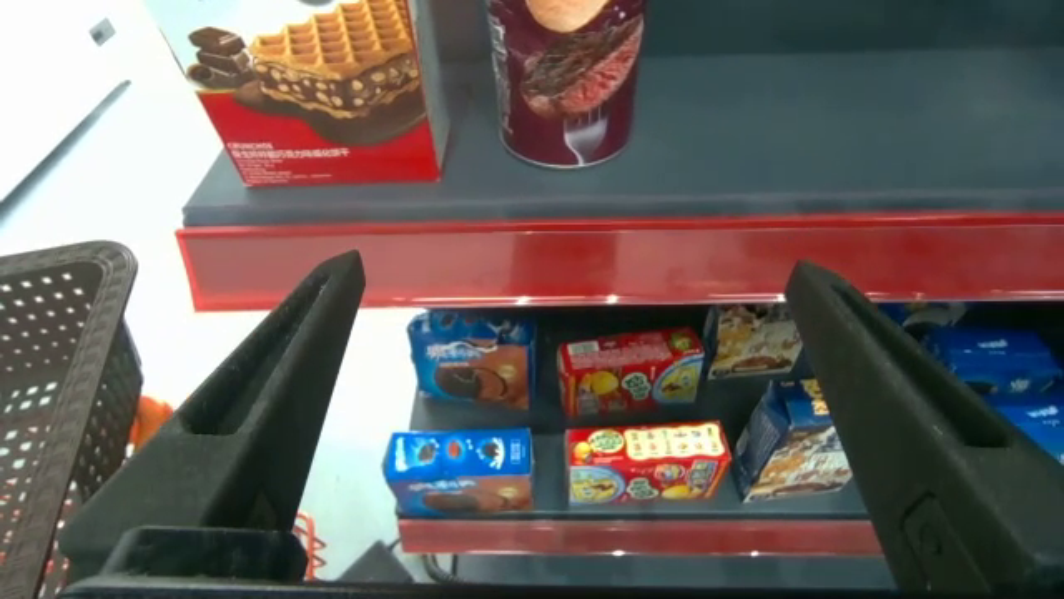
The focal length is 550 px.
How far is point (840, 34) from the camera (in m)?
0.323
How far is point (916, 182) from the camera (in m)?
0.240
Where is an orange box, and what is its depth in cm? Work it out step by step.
Location: (634, 463)
Edges: (569, 467), (730, 458)
Apparent size = sqrt((730 - 569)^2 + (467 - 458)^2) = 161 px
True size: about 14.2 cm
Distance from the camera = focal length * true size / apparent size = 550 * 14.2 / 161 = 48.5 cm
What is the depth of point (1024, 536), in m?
0.066
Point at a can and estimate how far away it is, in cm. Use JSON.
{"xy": [567, 42], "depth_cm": 21.1}
